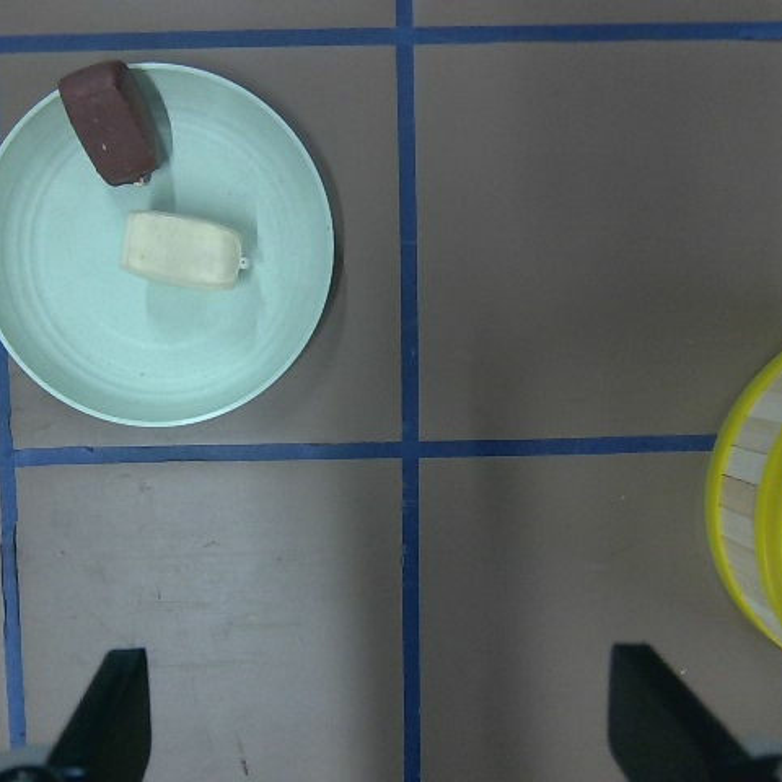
How much should the claw move across and up or down to aim at the plate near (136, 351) in centimeters?
Answer:
left by 12, up by 5
How far in the gripper's pointing direction does the plate lie beyond the fingertips in centimeters? Just the number.
Answer:
29
